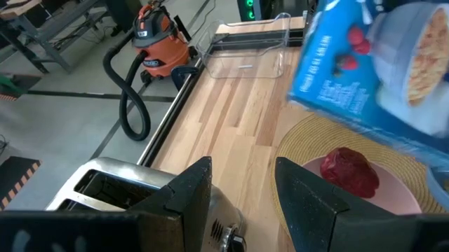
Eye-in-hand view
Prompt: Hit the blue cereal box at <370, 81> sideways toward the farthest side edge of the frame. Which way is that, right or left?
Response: left

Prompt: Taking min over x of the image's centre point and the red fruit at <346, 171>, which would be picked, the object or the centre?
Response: the centre

